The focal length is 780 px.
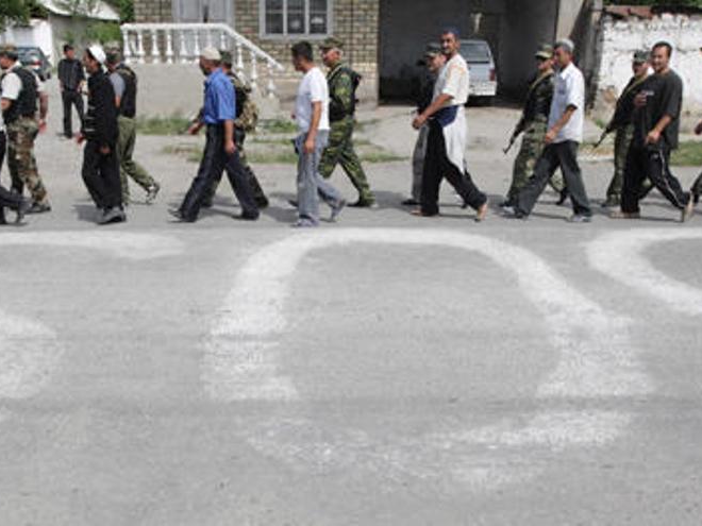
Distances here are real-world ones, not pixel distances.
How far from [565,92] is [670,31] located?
411 inches

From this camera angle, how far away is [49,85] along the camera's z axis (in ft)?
79.4

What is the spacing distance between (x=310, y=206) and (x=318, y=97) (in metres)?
1.01

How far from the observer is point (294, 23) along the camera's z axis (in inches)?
750

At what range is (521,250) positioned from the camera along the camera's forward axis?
21.1ft

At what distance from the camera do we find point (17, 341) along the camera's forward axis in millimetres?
4641

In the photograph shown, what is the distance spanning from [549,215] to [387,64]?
16.9 meters

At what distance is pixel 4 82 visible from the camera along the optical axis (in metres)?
7.43

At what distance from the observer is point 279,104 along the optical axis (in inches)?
684

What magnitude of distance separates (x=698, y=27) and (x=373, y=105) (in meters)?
7.49

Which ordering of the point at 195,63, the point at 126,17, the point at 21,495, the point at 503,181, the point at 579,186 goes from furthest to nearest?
the point at 126,17 → the point at 195,63 → the point at 503,181 → the point at 579,186 → the point at 21,495

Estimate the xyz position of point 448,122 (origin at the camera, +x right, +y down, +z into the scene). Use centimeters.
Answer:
(93, -135, 748)

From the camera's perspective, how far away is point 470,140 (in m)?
14.5

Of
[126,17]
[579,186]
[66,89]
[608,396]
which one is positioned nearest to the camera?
[608,396]

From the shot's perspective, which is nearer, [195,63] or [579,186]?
[579,186]

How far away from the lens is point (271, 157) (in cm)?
1224

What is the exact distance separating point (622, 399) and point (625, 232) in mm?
3533

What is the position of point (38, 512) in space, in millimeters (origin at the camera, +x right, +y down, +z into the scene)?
(-1199, 961, 3065)

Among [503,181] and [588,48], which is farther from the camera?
[588,48]

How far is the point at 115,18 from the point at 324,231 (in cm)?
4923

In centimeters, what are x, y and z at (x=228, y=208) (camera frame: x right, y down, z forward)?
(-132, -58, 850)

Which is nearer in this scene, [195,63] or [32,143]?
[32,143]

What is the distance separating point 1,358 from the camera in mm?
4414
